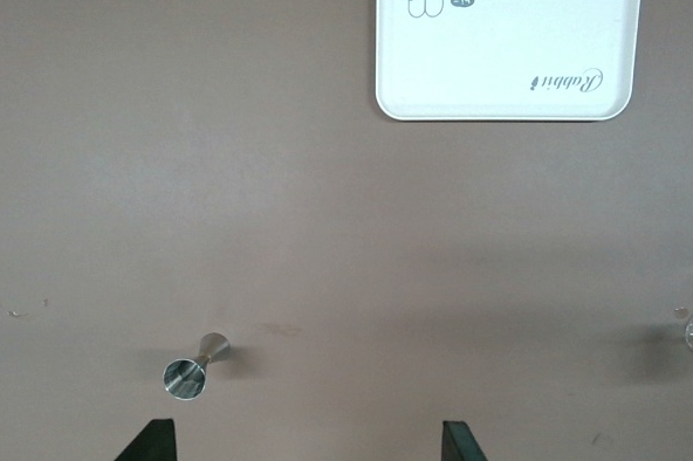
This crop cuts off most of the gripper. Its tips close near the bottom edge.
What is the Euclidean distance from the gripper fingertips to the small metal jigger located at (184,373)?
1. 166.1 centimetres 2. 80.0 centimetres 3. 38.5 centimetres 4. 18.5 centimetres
3. 38.5 centimetres

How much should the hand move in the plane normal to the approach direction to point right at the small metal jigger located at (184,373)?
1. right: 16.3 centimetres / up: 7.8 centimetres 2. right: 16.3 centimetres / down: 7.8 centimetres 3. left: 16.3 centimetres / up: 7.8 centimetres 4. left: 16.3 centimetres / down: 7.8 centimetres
4. left: 16.3 centimetres / down: 7.8 centimetres

